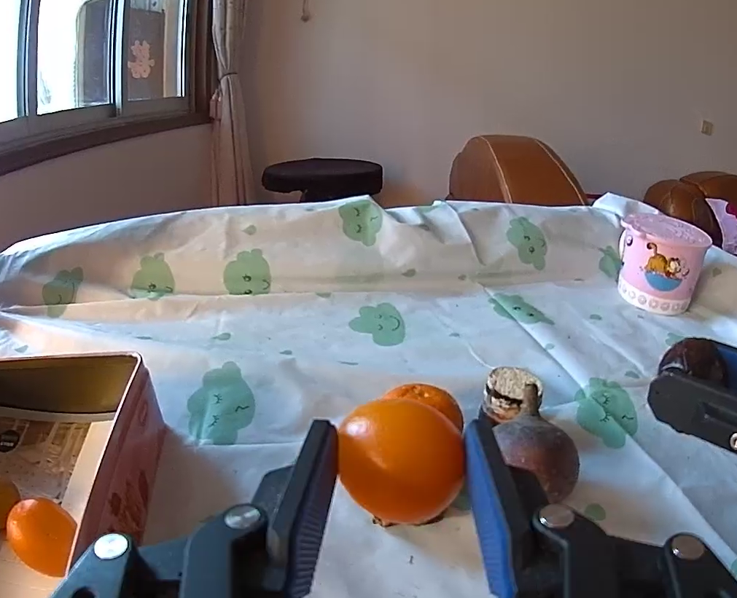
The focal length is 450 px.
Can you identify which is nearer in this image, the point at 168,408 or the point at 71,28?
the point at 168,408

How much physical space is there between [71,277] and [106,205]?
4.374 ft

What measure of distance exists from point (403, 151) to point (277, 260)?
219.3 centimetres

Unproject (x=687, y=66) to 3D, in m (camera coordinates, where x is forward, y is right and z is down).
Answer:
(1.915, 1.888, -1.455)

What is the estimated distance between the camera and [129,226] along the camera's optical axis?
40.1 cm

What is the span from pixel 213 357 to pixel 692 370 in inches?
10.71

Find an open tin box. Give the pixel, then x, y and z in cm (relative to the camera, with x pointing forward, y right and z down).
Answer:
[49, 376], at (21.7, -19.5, 4.3)

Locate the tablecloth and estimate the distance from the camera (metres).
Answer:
[340,332], 0.340 metres

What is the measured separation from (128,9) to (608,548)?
6.810 feet

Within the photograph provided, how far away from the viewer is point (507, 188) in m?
1.29

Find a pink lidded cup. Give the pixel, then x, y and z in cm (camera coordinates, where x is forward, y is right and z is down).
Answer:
(661,270), at (36.5, 28.3, -3.1)

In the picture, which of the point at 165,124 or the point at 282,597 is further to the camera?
the point at 165,124

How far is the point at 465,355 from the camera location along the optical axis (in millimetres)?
310

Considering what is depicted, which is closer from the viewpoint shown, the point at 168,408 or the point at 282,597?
the point at 282,597

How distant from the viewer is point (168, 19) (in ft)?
5.90

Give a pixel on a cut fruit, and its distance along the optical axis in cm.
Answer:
(512, 394), 22.6 cm

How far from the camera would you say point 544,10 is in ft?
6.46

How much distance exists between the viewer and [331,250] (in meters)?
0.42

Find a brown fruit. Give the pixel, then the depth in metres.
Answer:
(537, 456), 0.170 metres

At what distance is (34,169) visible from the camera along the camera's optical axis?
1.06m

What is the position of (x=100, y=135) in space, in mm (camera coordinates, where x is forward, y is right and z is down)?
(1350, -995, -607)

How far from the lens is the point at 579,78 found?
6.888ft
